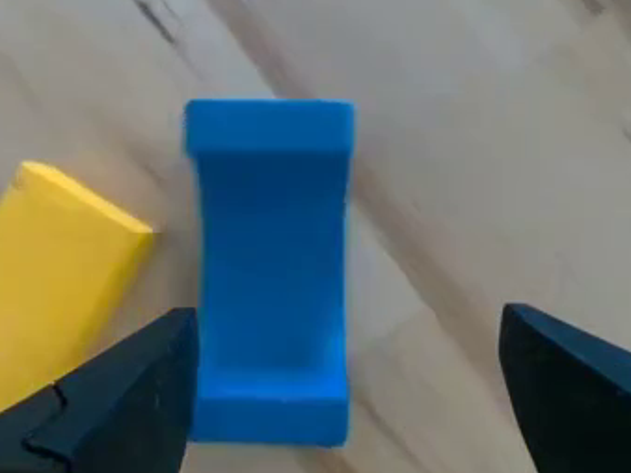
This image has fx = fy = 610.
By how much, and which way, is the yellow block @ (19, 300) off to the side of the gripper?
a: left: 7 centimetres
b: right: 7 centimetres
a
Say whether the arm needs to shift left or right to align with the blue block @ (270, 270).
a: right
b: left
b
